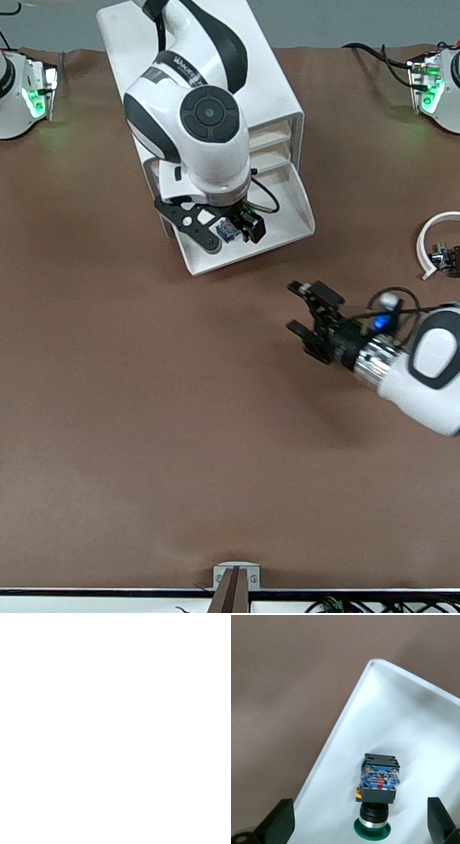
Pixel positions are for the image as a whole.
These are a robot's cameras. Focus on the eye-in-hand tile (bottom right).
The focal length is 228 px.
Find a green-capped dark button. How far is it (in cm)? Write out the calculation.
Location: (377, 798)
Edges: (367, 839), (383, 755)
Span in pixels = √((383 − 367)² + (839 − 755)²) = 86 px
Real span ≈ 8.5 cm
Distance from the camera = focal length × real span ÷ span in pixels = 228 × 8.5 ÷ 86 = 22.5 cm
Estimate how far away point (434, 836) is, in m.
0.129
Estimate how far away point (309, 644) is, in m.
0.282
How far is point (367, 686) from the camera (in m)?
0.218
